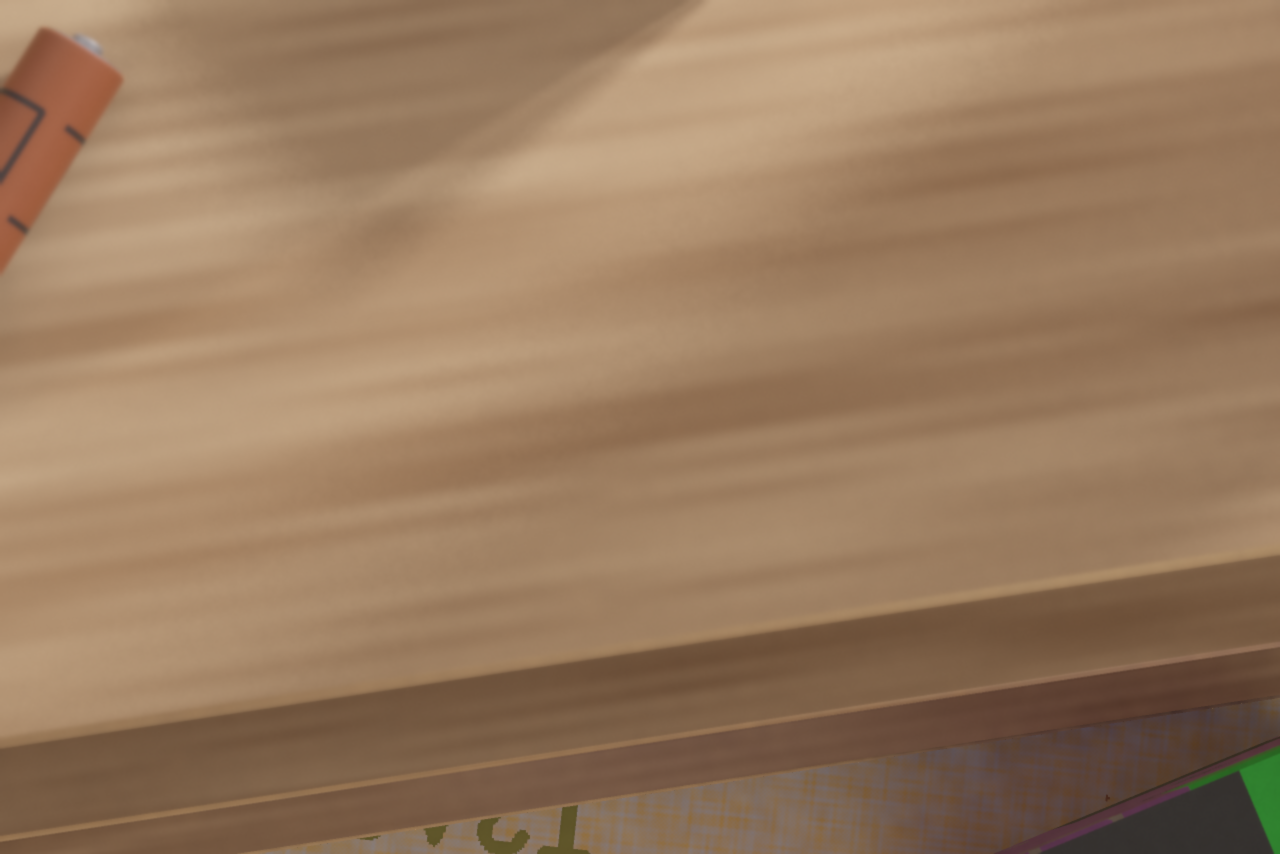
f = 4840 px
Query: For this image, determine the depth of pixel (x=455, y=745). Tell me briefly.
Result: The z-distance from the camera to pixel (x=455, y=745) is 28.5 inches.
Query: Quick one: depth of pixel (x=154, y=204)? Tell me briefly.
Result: The photo places pixel (x=154, y=204) at a depth of 20.3 inches.
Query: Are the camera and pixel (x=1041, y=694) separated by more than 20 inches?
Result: Yes.
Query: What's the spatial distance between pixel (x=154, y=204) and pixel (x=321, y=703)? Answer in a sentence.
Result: Pixel (x=321, y=703) lies at a distance from pixel (x=154, y=204) of about 8.7 inches.
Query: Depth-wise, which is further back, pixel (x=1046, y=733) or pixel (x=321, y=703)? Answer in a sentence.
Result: Between pixel (x=321, y=703) and pixel (x=1046, y=733), the one that lies farther from the camera is pixel (x=1046, y=733).
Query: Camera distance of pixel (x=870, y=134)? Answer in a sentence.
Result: Relative to the camera, pixel (x=870, y=134) sits at a depth of 20.4 inches.
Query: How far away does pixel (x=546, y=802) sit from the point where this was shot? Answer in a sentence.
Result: From the viewpoint of this photo, pixel (x=546, y=802) is 37.0 inches away.
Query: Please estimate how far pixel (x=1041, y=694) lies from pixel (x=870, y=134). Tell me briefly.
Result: Between pixel (x=1041, y=694) and pixel (x=870, y=134), the distance is 17.2 inches.
